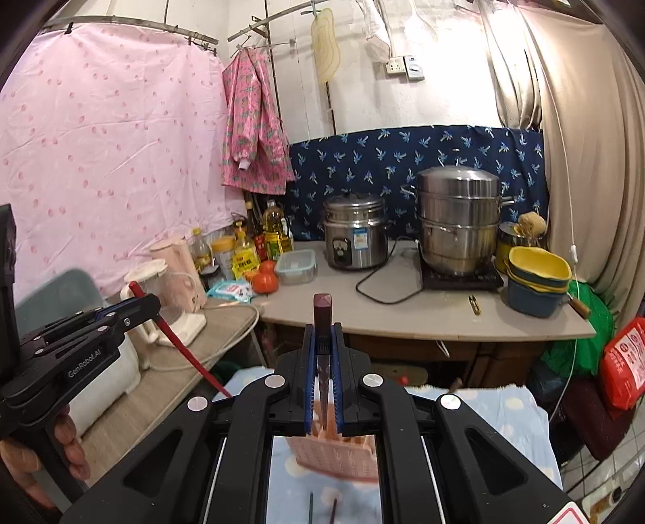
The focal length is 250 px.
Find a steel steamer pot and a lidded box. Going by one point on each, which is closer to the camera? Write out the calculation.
Steel steamer pot: pixel (458, 220), depth ≈ 62.7 cm
Lidded box: pixel (296, 266), depth ≈ 88.9 cm
Compare the depths: 62.7 < 88.9
Closer: steel steamer pot
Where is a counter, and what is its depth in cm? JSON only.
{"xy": [423, 319], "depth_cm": 63.0}
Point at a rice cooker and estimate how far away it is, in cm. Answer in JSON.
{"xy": [355, 232], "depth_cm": 85.0}
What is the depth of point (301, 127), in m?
1.111
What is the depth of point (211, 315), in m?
0.721
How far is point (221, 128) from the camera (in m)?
0.943
